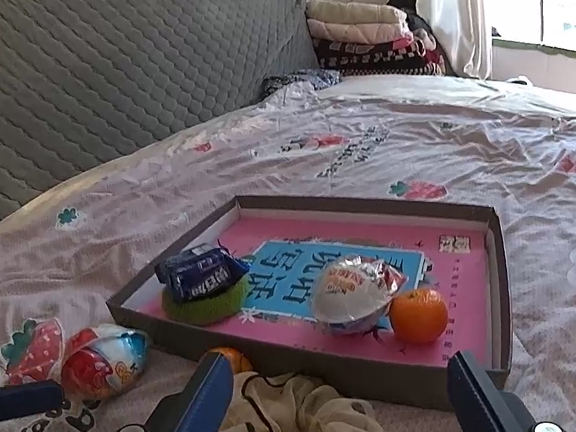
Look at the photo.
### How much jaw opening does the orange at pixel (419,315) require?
approx. 3.8 cm

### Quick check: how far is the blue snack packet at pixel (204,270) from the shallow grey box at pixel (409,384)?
approx. 17.4 cm

